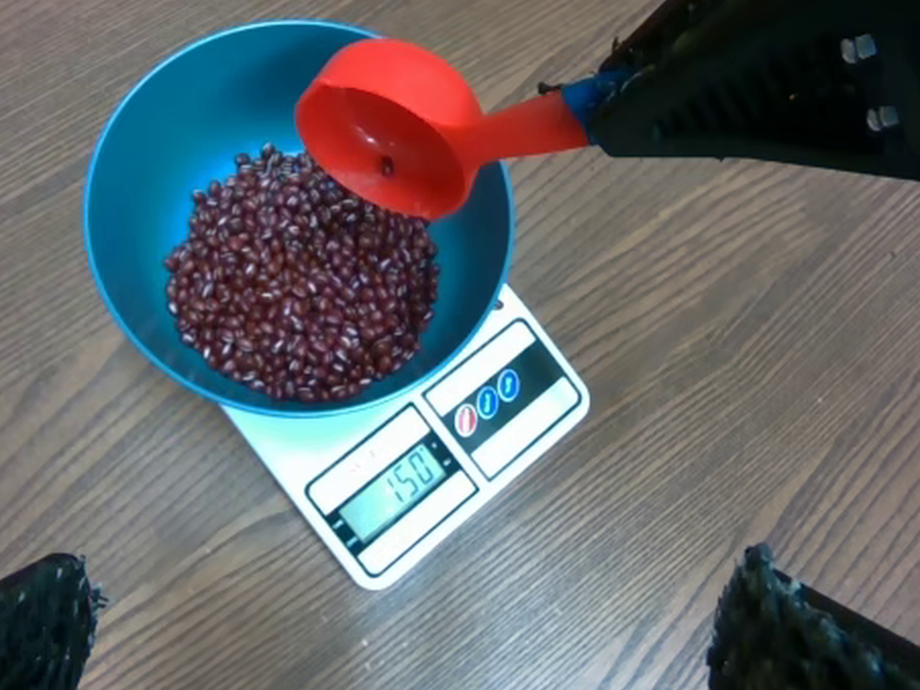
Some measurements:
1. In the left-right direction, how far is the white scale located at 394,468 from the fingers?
10 millimeters to the left or so.
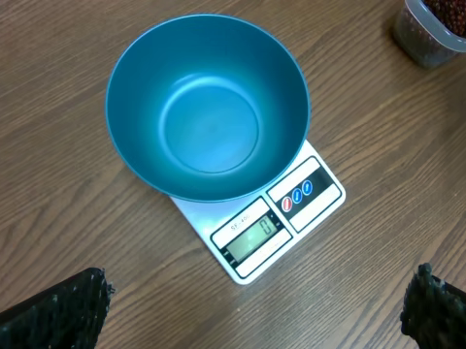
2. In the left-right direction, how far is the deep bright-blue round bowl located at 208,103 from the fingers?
56 millimeters to the left or so.
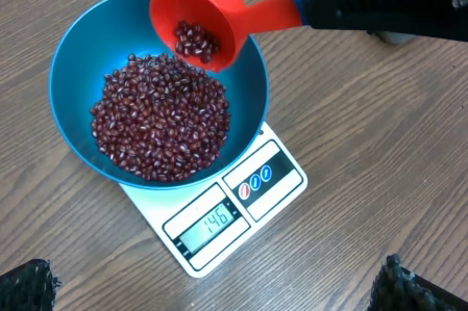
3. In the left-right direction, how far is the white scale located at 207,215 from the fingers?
10 millimeters to the left or so.
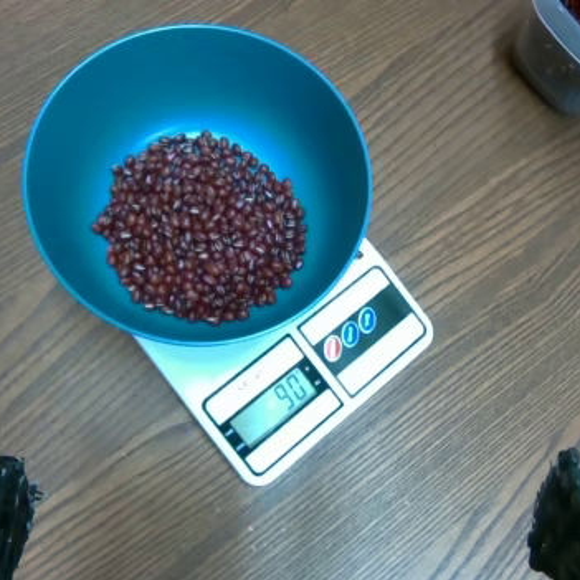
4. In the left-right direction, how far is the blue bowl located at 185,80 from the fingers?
61 millimeters to the left or so.
